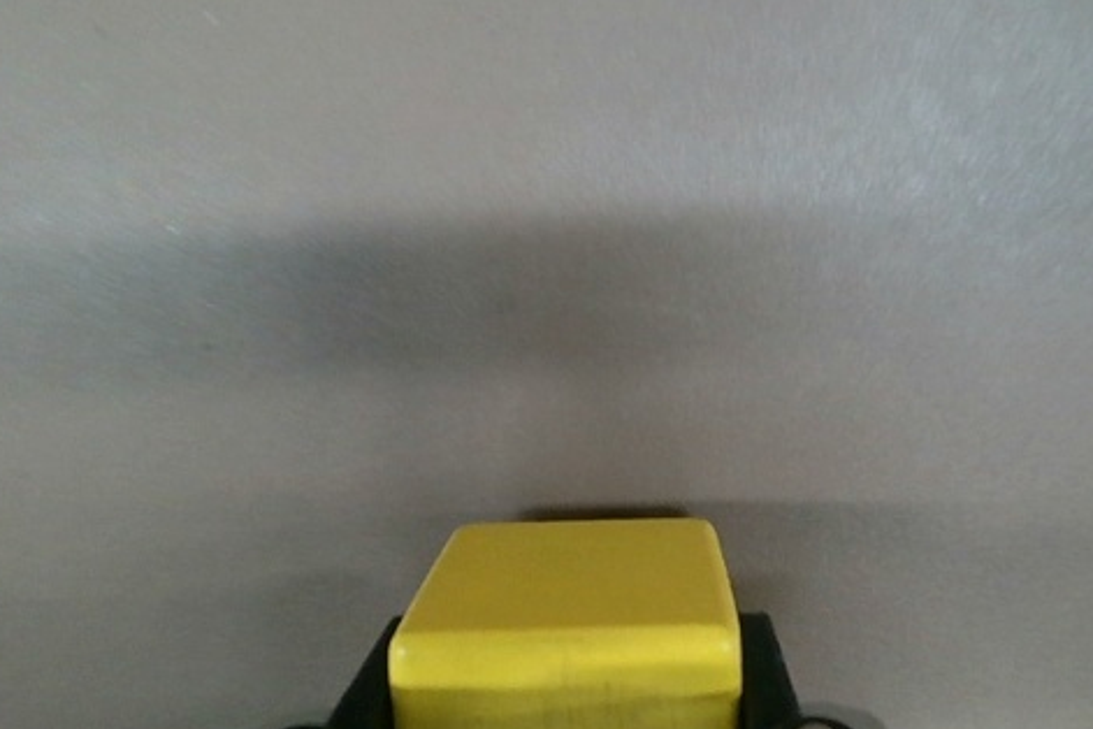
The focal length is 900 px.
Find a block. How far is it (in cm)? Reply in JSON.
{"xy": [565, 651], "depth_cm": 12.8}
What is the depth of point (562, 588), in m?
0.144
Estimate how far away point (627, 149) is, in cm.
16.9
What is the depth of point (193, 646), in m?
0.187
